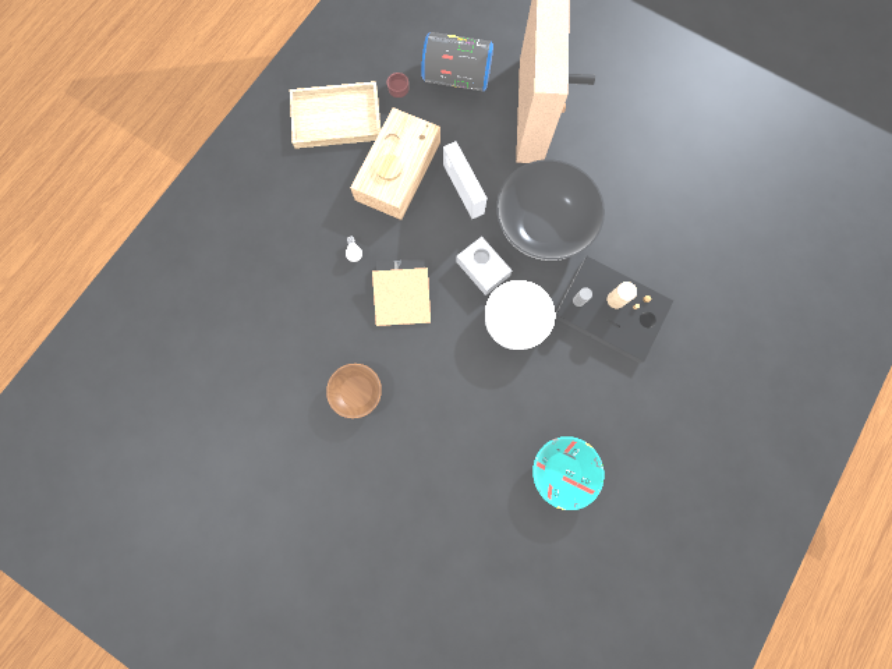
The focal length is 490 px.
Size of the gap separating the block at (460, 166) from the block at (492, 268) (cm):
4 cm
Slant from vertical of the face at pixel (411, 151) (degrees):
90°
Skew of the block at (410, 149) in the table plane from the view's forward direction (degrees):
24°
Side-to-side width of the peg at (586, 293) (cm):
2 cm
